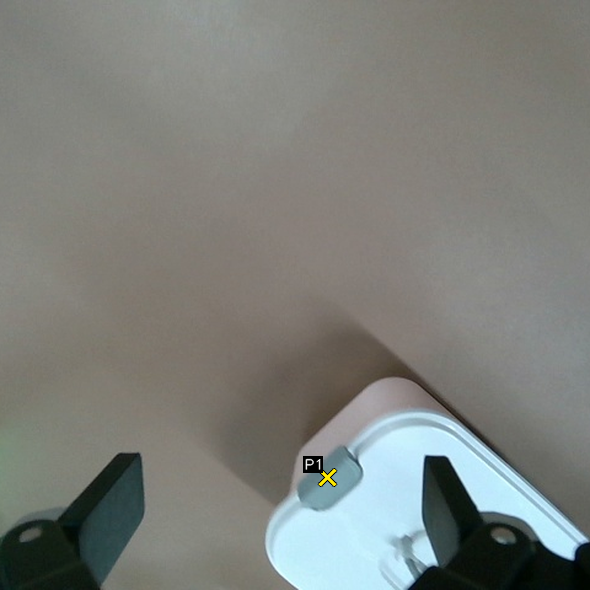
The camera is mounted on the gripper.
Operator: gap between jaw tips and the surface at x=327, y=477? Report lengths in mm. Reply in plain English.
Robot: Estimated at 286 mm.
